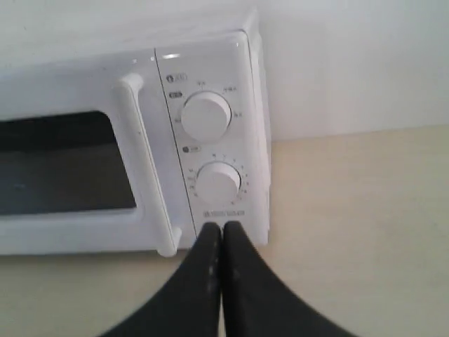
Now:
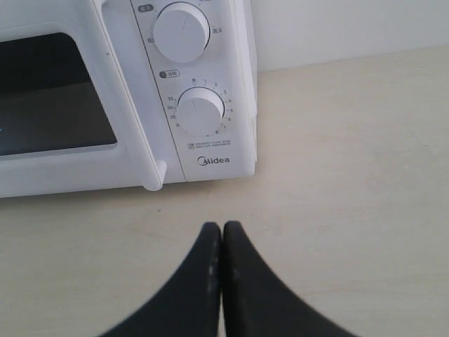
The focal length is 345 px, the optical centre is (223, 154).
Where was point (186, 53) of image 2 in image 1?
[209, 133]
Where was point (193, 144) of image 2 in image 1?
[209, 213]
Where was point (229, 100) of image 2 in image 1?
[246, 175]
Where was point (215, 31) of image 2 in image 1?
[235, 115]
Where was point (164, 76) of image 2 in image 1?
[187, 150]
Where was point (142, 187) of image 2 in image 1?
[155, 251]
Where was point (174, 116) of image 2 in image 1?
[193, 187]
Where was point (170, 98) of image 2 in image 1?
[191, 170]
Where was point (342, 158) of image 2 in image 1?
[352, 232]
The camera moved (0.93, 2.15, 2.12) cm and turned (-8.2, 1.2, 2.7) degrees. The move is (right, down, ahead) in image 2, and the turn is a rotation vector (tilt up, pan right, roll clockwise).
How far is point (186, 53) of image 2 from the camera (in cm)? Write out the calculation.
Same point in image 1: (209, 133)
Lens distortion: small
With the camera's turn undone = (209, 133) rotated by (8.2, -1.2, -2.7) degrees = (199, 84)
Parallax in y = 84 − 53 = 31 px
Pixels from centre = 84 − 154 = -70 px
Depth = (focal length × move down − pixels from centre × move ahead) ÷ parallax = (345 × 2.15 − (-70) × 2.12) ÷ 31 = (741.75 − (-148.4)) ÷ 31 = 890.15 ÷ 31 = 28.7 cm
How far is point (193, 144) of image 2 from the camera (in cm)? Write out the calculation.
Same point in image 1: (209, 213)
Lens distortion: small
With the camera's turn undone = (209, 213) rotated by (8.2, -1.2, -2.7) degrees = (204, 164)
Parallax in y = 164 − 144 = 20 px
Pixels from centre = 164 − 154 = 10 px
Depth = (focal length × move down − pixels from centre × move ahead) ÷ parallax = (345 × 2.15 − 10 × 2.12) ÷ 20 = (741.75 − 21.2) ÷ 20 = 720.55 ÷ 20 = 36.0 cm
